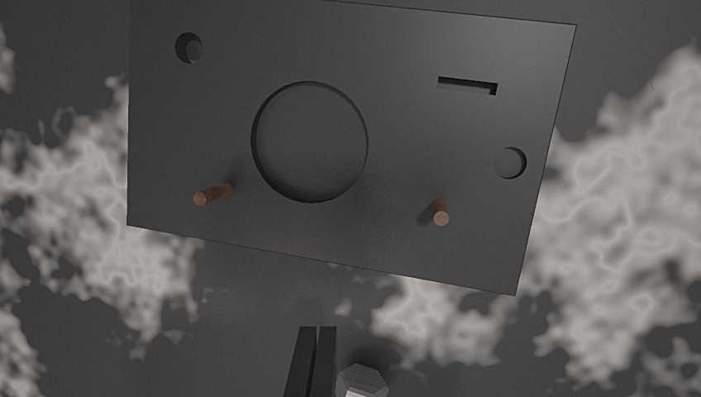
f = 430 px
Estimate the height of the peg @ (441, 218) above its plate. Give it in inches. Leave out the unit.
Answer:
0.9
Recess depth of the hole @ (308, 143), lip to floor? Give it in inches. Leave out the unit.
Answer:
0.2
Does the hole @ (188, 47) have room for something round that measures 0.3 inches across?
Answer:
Yes
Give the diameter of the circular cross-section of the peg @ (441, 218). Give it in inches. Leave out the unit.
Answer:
0.2
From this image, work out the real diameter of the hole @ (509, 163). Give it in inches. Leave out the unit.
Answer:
0.5
